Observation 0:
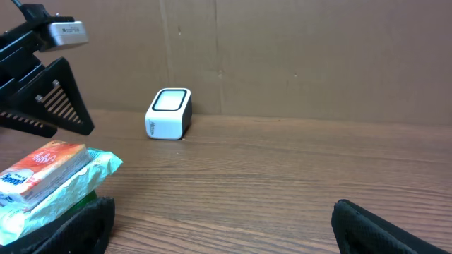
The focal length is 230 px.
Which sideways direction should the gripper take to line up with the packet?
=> Left.
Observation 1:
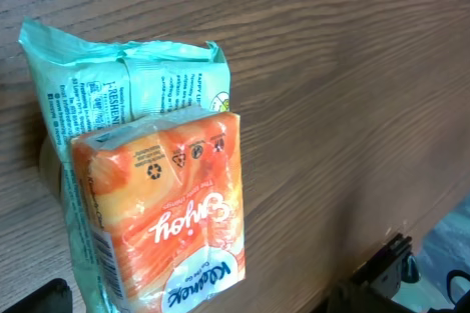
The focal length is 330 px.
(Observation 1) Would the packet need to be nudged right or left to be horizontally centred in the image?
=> Right.
